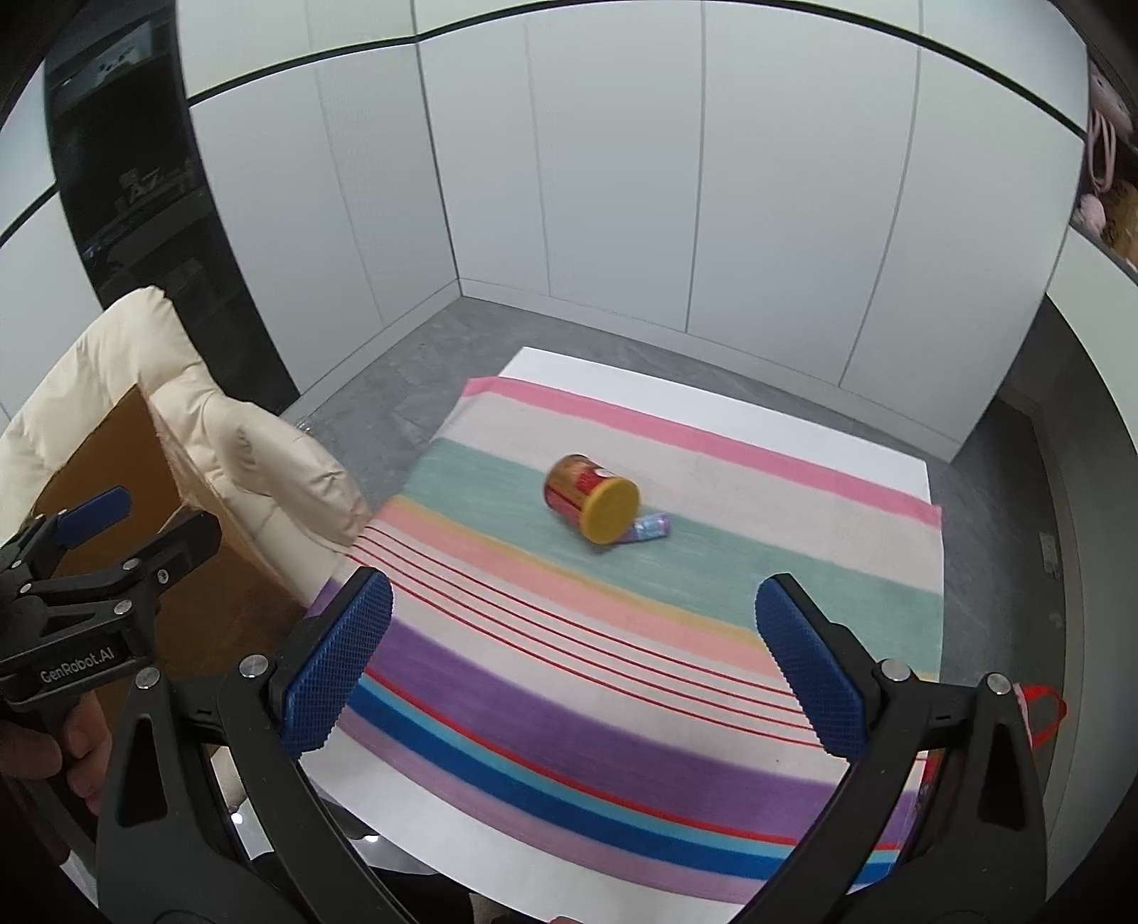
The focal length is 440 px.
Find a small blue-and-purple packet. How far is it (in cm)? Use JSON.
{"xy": [651, 528], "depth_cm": 36.2}
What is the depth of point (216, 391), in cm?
47.7
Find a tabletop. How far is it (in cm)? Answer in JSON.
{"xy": [707, 409], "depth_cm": 47.6}
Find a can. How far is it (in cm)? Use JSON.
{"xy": [591, 498], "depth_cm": 32.7}
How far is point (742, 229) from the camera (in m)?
0.902
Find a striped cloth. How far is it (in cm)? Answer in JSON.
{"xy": [641, 683], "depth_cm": 29.0}
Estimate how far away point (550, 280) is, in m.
1.343
